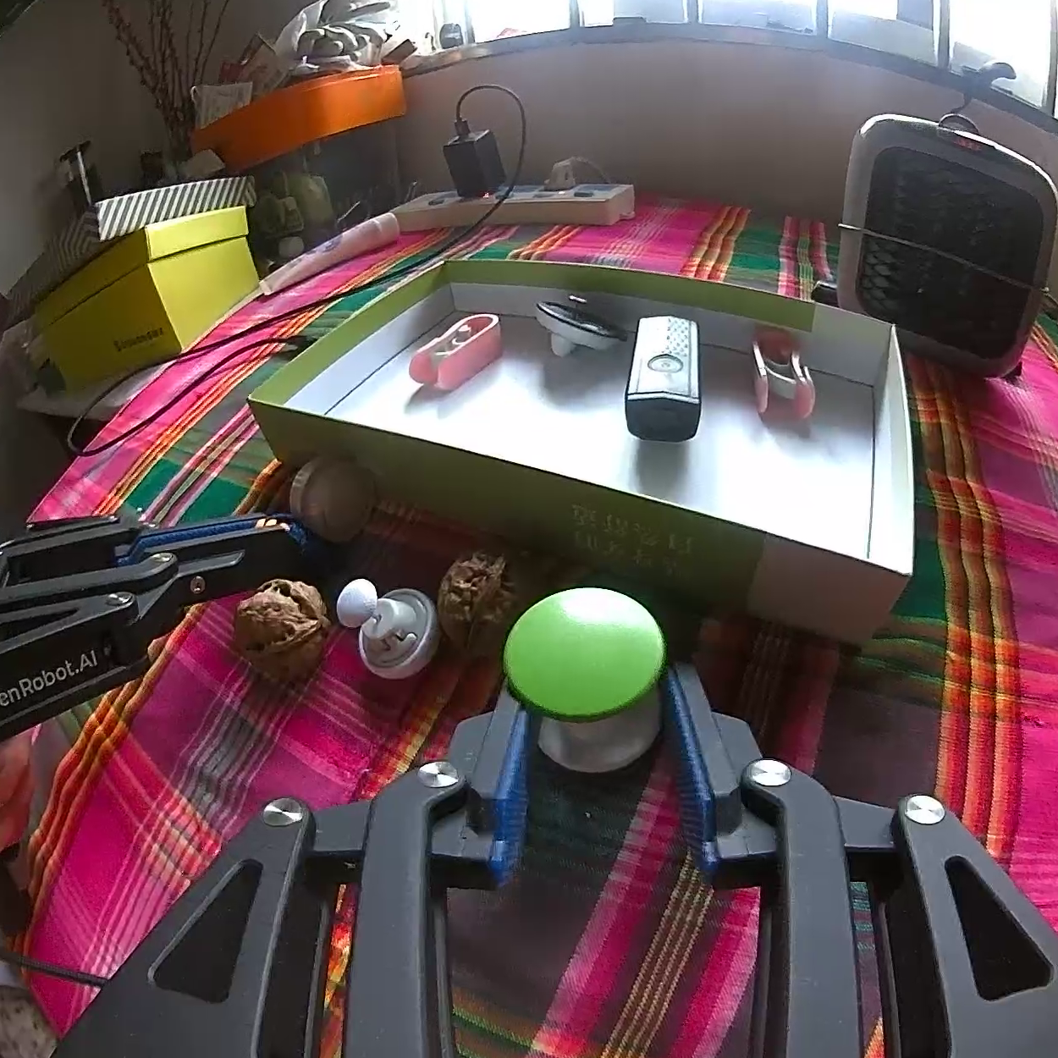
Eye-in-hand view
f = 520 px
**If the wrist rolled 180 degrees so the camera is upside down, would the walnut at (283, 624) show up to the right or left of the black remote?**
Right

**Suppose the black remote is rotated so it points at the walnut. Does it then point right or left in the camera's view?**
Left

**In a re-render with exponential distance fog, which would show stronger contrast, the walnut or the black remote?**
The walnut

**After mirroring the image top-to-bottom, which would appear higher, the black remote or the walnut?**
The walnut

